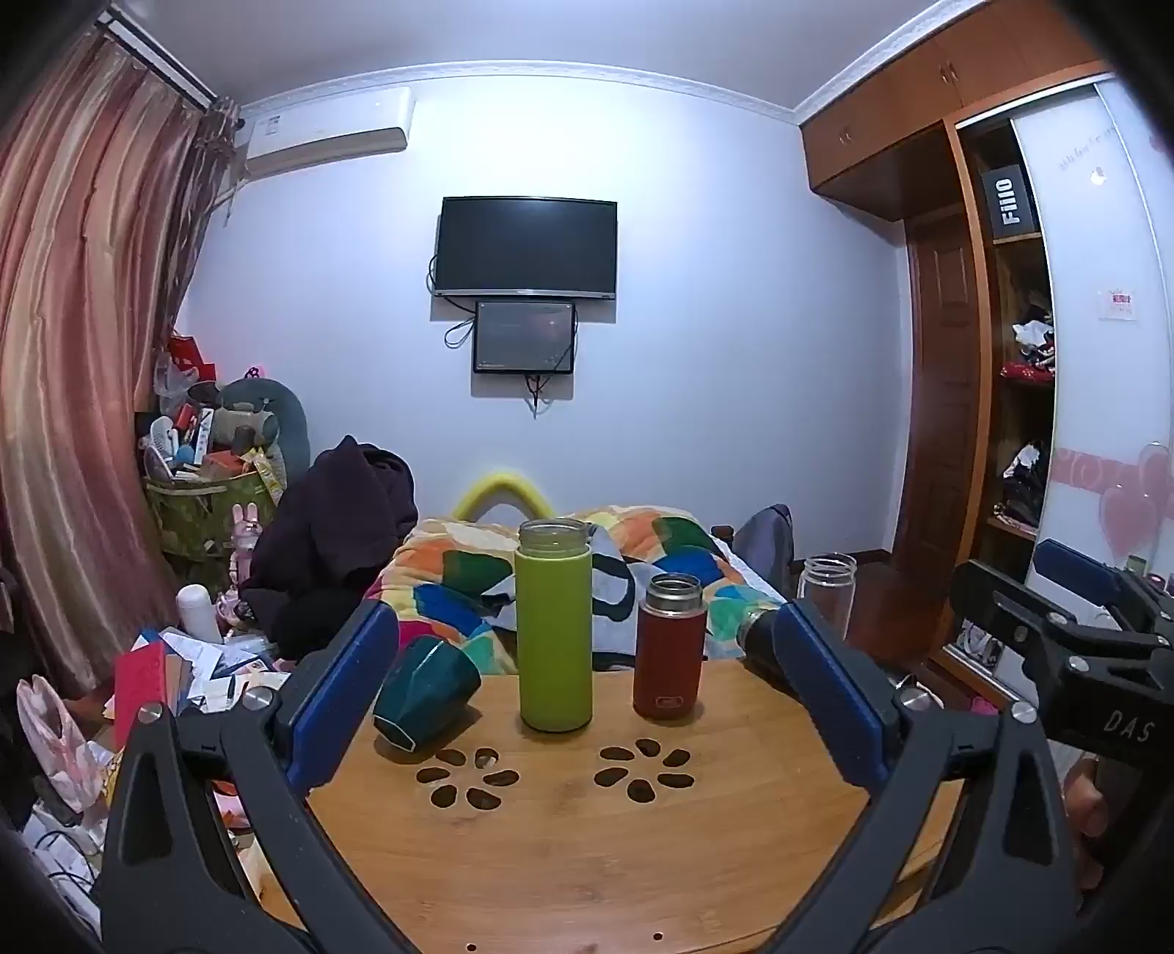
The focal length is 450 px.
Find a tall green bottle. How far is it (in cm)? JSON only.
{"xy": [552, 564], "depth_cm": 32.8}
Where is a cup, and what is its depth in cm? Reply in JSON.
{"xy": [430, 684], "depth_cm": 31.4}
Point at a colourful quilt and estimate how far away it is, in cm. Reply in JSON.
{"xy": [446, 584], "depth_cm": 83.7}
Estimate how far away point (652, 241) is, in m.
1.773
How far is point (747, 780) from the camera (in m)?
0.270
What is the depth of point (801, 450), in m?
2.055
